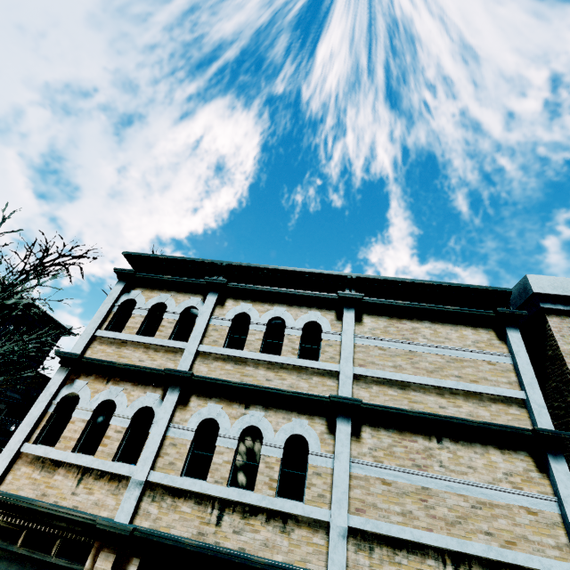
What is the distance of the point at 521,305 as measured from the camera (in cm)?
816

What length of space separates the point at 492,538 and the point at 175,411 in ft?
21.2

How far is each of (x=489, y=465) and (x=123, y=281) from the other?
10212mm

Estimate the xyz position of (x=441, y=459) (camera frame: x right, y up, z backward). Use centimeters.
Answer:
(311, -346, -567)

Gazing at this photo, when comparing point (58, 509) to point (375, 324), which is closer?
point (58, 509)

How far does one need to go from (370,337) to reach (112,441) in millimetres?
6406

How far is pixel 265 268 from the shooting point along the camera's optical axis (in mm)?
8547

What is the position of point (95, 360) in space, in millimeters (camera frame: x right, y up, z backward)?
(-4768, -1896, -7180)

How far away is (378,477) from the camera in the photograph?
5.54m

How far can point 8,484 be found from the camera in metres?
5.82

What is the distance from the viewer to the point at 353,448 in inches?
231

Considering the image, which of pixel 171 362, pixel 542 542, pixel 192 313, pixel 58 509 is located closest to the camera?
pixel 542 542

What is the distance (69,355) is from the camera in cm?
715

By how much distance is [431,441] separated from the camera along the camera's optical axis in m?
5.86

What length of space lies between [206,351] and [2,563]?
5.10m

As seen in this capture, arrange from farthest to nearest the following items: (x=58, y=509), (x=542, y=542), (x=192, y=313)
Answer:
(x=192, y=313), (x=58, y=509), (x=542, y=542)

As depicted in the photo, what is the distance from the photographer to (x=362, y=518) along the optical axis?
5.12m

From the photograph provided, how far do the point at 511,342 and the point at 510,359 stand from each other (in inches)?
16.2

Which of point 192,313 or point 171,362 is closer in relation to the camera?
point 171,362

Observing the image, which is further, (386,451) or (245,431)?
(245,431)

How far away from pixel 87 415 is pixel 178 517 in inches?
123

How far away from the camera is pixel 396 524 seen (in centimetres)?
511

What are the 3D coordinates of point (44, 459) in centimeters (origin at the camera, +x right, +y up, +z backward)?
(-512, -370, -606)
